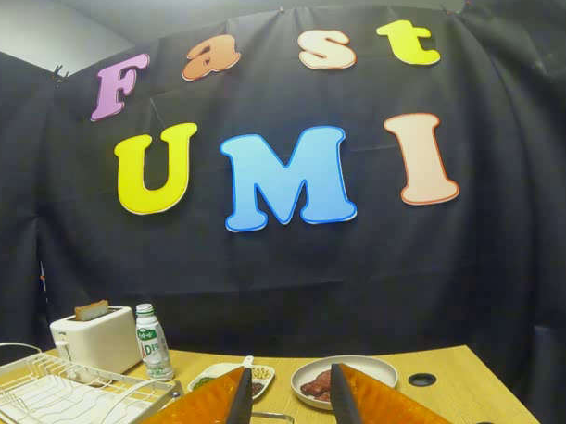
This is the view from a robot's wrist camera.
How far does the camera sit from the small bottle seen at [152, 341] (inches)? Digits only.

20

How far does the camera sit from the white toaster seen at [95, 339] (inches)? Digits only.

19

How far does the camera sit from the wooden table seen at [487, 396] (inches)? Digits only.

12

